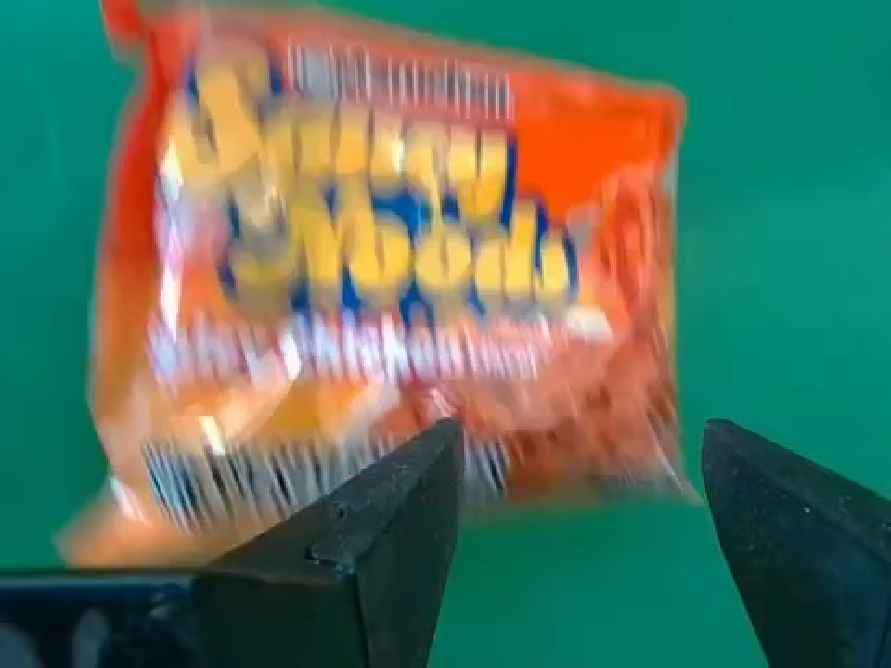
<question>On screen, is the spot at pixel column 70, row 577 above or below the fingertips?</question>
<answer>Below</answer>
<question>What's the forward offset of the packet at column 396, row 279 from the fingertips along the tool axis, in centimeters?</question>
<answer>3.4 cm</answer>
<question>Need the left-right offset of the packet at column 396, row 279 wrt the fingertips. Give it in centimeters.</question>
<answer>Left: 4.0 cm</answer>
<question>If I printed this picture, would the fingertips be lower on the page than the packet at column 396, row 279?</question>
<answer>Yes</answer>
